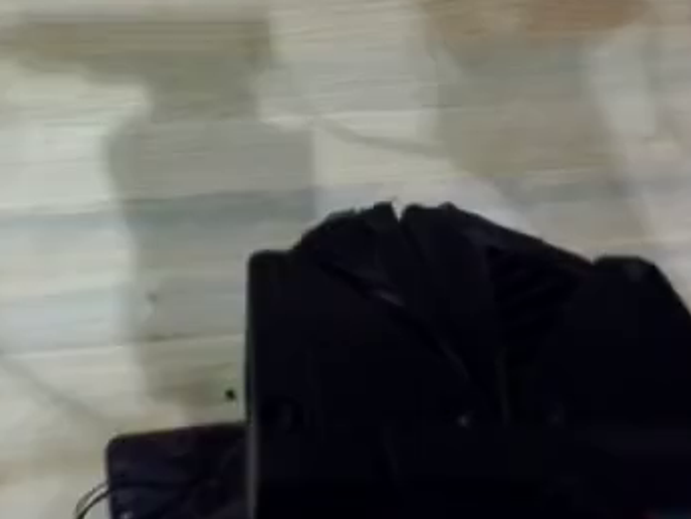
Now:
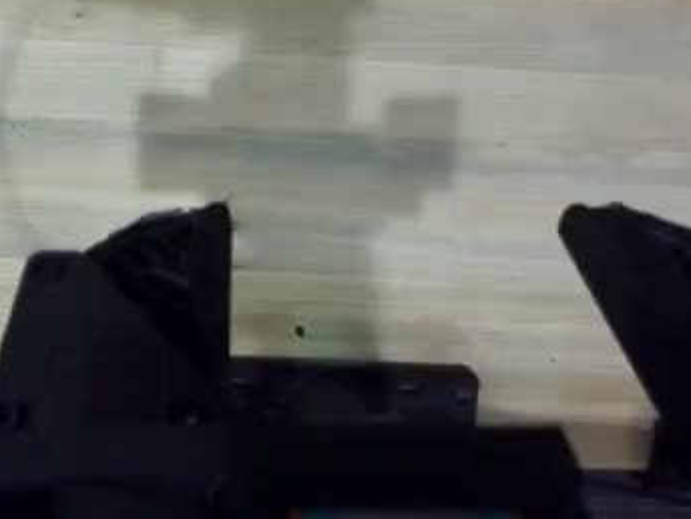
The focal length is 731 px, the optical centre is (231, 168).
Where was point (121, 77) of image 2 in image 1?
[14, 163]
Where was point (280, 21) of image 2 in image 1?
[167, 89]
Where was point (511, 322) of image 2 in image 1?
hidden
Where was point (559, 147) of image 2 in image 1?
[450, 178]
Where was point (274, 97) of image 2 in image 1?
[171, 164]
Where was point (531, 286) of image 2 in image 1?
hidden
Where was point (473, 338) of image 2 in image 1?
hidden
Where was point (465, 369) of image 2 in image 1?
hidden
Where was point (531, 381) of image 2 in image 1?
hidden
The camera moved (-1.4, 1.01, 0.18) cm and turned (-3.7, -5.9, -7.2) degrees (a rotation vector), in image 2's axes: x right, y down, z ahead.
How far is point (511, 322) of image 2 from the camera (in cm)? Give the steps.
Same point in image 1: hidden, so can't triangulate
Estimated depth ≈ 48.1 cm
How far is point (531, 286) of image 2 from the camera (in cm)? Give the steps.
Same point in image 1: hidden, so can't triangulate
Estimated depth ≈ 47.6 cm
